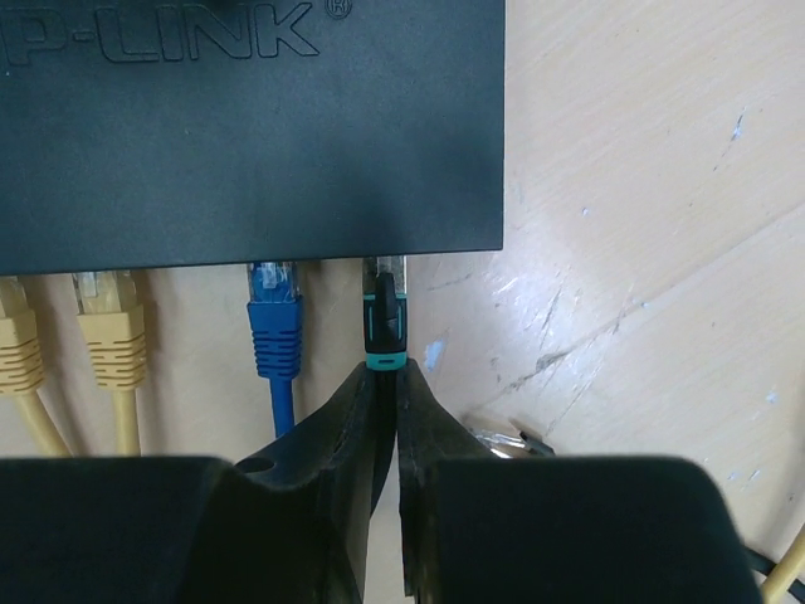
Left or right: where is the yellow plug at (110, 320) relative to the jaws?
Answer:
left
